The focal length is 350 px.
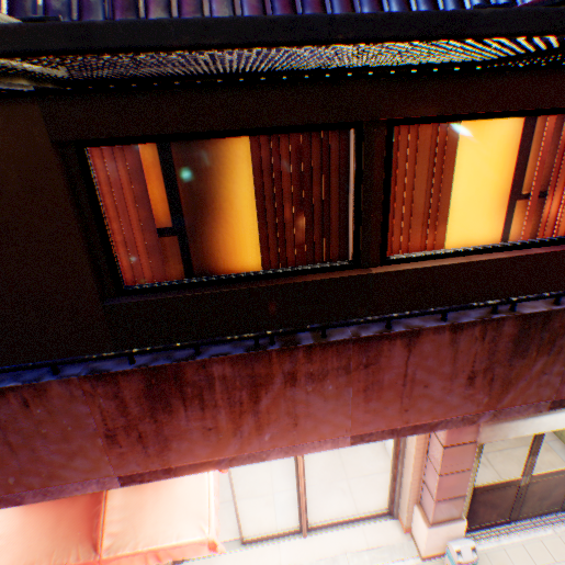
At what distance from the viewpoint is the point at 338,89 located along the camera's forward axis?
3097 millimetres

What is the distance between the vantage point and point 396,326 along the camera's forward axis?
2808 mm

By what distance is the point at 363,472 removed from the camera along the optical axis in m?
7.56

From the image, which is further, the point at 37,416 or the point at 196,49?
the point at 37,416

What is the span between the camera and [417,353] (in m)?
2.89

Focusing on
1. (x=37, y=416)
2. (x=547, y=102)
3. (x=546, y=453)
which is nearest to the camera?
(x=37, y=416)

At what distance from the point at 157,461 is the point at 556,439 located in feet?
28.8

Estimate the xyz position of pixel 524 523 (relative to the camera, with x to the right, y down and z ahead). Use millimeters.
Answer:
(4313, 4251, 6459)

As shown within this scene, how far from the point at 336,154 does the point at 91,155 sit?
2490 mm

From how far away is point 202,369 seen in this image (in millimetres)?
2673

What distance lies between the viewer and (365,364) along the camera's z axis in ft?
9.41

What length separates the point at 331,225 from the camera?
4.08m

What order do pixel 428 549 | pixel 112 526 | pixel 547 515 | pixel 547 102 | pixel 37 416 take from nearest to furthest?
pixel 37 416, pixel 547 102, pixel 112 526, pixel 428 549, pixel 547 515

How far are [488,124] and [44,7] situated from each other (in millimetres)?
4396

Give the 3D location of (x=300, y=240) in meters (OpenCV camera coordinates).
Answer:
(0.21, -0.51, 4.12)

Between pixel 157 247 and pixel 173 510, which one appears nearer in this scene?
pixel 157 247

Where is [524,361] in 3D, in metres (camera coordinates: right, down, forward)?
(2.14, 0.68, 3.10)

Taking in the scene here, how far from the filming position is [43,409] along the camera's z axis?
104 inches

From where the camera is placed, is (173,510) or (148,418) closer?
(148,418)

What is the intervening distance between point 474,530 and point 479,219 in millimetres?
5546

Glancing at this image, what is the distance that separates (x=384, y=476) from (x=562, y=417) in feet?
12.1

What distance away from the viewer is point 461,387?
3.14m

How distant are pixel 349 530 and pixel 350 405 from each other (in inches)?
196
